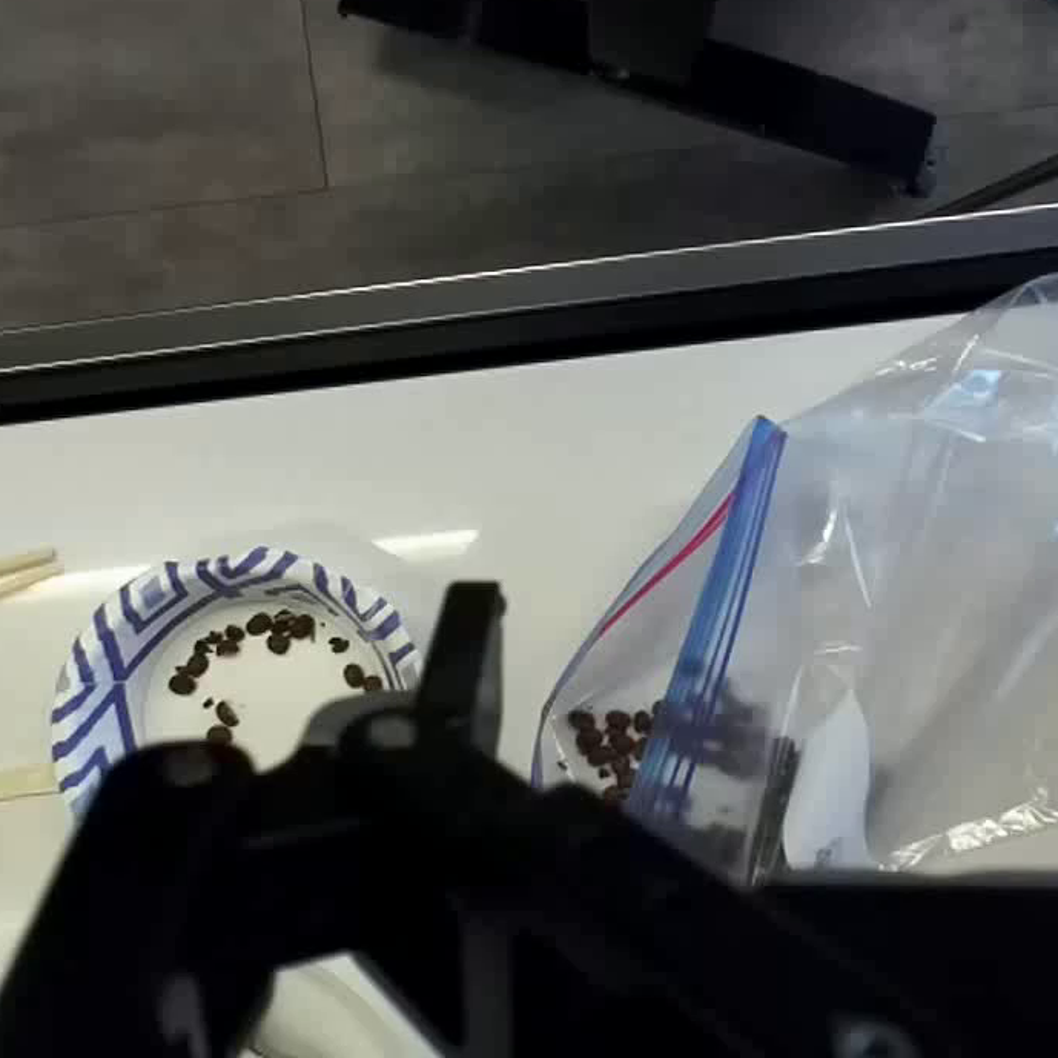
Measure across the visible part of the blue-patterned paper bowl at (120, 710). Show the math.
Physical size ≈ 13.4 cm
Opposite edges: (53, 708), (398, 612)
Size in the image = √((398 − 53)² + (708 − 612)²) = 358 px
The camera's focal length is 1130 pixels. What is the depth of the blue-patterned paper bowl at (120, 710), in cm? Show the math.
Depth = focal length × physical size / size in the image = 1130 × 13.4 / 358 = 42.3 cm
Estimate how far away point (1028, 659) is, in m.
0.458
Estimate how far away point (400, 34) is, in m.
1.281
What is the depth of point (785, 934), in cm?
7.7
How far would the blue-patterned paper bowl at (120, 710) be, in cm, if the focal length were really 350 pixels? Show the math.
Depth = focal length × physical size / size in the image = 350 × 13.4 / 358 = 13.1 cm
